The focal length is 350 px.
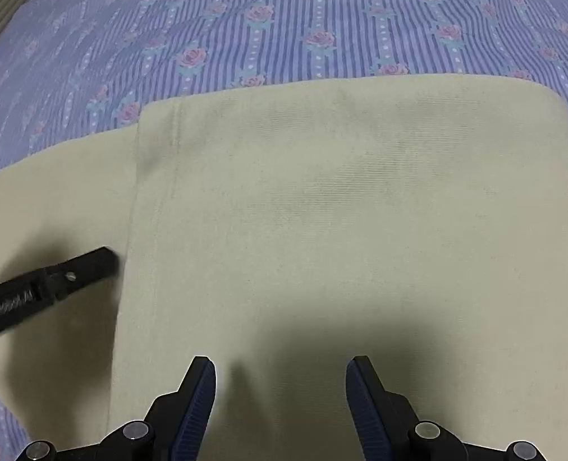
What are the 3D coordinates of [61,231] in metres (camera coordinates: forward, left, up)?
(0.222, 0.167, 0.004)

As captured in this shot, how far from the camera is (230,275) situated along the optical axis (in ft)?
0.567

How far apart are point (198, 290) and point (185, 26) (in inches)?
10.27

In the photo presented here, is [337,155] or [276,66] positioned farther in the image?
[276,66]

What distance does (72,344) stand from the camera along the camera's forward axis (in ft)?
0.628

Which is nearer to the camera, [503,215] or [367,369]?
[367,369]

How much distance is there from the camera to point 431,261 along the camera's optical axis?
0.156m

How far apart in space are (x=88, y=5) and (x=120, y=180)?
0.419 m

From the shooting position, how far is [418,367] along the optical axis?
0.466 ft

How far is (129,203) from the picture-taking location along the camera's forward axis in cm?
21.2

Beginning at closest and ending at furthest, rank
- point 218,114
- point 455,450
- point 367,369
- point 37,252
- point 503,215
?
1. point 455,450
2. point 367,369
3. point 503,215
4. point 218,114
5. point 37,252

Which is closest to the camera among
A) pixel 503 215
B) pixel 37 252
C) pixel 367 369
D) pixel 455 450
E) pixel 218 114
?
pixel 455 450

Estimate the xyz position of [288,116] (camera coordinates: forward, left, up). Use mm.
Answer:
(180, -2, 62)

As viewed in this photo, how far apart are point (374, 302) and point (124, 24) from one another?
397 mm

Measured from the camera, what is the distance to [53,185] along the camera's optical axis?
0.242m

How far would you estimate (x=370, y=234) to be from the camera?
16.6cm

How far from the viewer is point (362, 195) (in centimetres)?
16.6

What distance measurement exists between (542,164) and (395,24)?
155mm

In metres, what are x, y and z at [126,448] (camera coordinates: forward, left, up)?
(0.063, 0.038, -0.051)

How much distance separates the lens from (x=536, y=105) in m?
0.163

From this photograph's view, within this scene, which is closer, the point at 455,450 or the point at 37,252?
the point at 455,450

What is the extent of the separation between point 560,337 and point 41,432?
1.119 feet

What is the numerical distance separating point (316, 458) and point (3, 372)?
0.258 m
